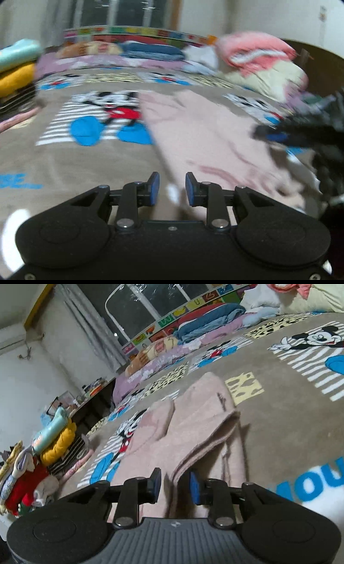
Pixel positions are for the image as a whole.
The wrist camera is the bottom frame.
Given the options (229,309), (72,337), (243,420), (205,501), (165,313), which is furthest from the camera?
(72,337)

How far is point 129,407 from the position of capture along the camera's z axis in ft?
2.824

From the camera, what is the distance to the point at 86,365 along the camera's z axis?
1.914 m

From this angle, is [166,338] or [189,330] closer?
[189,330]

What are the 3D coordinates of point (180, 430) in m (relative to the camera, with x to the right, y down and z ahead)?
(0.010, 0.008, 0.201)

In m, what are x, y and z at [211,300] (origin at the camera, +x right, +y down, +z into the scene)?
(0.366, -1.186, 1.283)

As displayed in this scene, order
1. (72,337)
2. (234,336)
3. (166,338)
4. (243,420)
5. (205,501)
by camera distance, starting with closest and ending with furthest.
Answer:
(205,501) < (243,420) < (234,336) < (166,338) < (72,337)

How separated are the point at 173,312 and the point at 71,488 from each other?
1.661 metres

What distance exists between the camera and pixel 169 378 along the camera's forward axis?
817 millimetres

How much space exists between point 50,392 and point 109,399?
0.839 m

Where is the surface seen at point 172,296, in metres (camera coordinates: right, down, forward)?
(-0.001, -1.280, 1.362)

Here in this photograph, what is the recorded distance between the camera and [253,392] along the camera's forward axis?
27.9 centimetres

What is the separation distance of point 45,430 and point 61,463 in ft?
0.460

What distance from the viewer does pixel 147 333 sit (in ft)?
5.236

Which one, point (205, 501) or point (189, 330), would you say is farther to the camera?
point (189, 330)

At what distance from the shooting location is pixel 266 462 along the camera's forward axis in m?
0.157

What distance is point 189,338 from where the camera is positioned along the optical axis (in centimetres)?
115.0

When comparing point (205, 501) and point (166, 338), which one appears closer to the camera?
point (205, 501)

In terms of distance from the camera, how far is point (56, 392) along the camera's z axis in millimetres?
1825

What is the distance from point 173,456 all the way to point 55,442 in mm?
561

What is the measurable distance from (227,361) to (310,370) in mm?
319

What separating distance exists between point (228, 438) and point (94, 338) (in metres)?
1.927

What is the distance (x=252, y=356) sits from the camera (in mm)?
420
